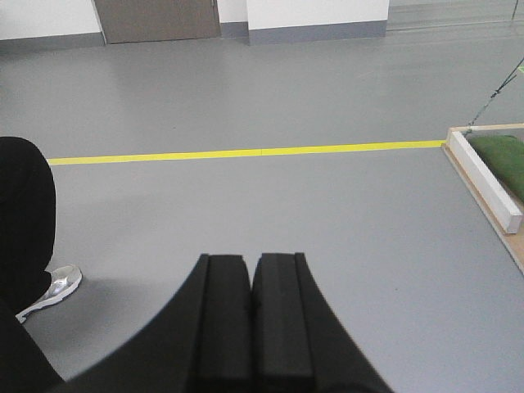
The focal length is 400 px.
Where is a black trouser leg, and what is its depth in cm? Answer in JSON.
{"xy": [28, 202], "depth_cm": 97.3}
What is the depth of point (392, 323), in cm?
104.2
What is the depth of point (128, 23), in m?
3.109
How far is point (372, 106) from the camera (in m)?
1.993
